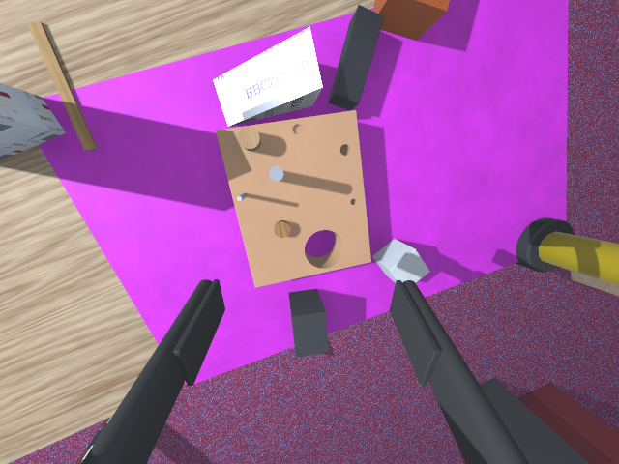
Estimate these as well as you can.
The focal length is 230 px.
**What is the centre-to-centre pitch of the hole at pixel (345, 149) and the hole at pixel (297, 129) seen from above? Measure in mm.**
59

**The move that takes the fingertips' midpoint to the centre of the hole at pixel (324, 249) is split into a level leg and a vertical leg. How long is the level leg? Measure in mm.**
54

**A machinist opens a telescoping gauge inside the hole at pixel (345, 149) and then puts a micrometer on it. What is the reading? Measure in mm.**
12

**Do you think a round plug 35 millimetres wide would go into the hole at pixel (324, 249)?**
yes

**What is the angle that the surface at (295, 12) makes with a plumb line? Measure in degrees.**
90

